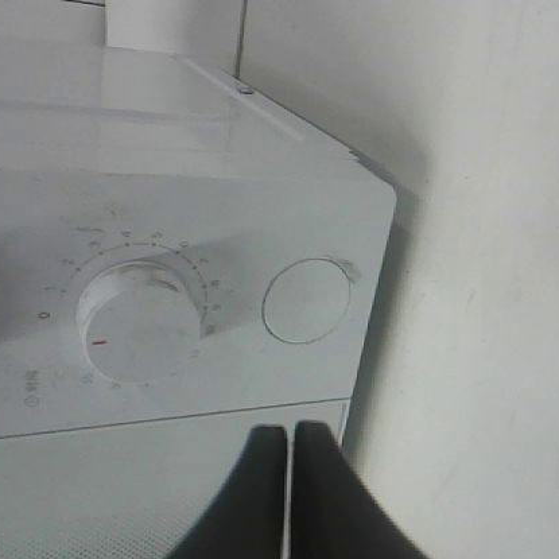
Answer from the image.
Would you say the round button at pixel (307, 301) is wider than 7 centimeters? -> no
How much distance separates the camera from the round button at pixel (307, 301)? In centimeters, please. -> It's about 24.8 centimeters away.
